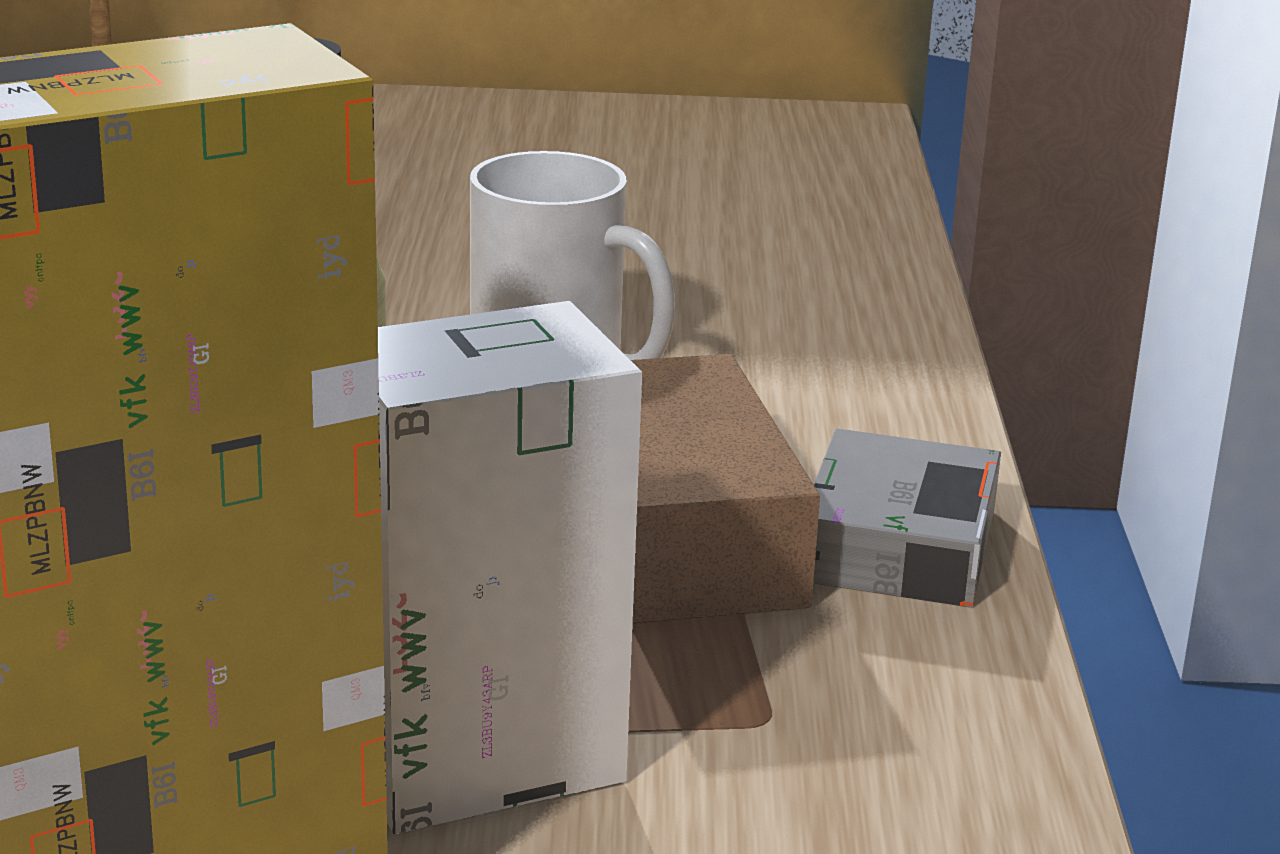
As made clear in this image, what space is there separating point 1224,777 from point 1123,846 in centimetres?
137.8

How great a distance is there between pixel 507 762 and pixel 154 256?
269mm

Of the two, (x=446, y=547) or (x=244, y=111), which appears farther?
(x=446, y=547)

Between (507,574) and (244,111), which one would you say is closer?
(244,111)

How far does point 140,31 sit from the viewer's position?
1.53 metres

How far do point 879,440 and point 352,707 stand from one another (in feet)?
1.26

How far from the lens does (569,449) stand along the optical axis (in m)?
0.74

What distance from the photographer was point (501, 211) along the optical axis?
1.04 metres

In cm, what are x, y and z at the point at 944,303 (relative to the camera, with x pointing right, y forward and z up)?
(16.8, 123.2, 6.8)

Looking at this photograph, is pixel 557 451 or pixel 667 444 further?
pixel 667 444

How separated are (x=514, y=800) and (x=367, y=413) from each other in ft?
0.68

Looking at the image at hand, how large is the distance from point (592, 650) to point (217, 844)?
0.523 feet

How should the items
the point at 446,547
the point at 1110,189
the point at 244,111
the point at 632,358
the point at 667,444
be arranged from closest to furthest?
the point at 244,111
the point at 446,547
the point at 667,444
the point at 632,358
the point at 1110,189

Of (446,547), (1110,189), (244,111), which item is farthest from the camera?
(1110,189)

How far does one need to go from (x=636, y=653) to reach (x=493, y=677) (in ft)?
0.44

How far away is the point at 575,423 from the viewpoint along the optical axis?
0.74 metres

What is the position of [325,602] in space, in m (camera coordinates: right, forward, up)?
(-0.093, 0.664, -0.052)

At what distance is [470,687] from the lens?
0.77 meters

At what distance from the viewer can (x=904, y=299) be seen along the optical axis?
1.24m

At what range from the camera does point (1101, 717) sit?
2.19 meters

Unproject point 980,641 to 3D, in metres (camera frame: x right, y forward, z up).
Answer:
(0.139, 0.914, -0.088)

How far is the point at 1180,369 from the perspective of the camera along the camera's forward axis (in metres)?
2.30

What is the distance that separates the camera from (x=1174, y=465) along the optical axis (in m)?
2.31
